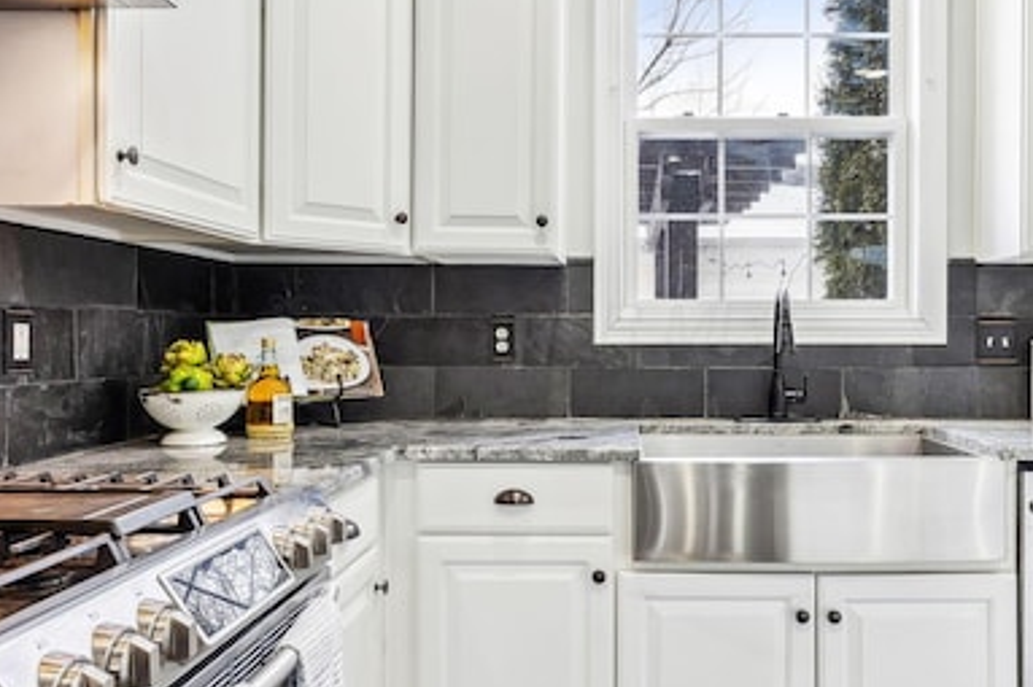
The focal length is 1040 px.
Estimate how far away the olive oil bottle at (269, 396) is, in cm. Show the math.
Edge pixels: (269, 339), (269, 441)
Actual size: about 24.4 cm
Size in the image = 441 - 339 = 102 px
Distance from the camera = focal length * actual size / size in the image = 1040 * 24.4 / 102 = 248.8 cm
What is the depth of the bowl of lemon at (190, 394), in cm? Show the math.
Edge pixels: (203, 342), (168, 448)
Actual size: about 24.7 cm
Size in the image = sqrt((203 - 168)^2 + (448 - 342)^2) = 112 px
Distance from the camera = focal length * actual size / size in the image = 1040 * 24.7 / 112 = 229.4 cm
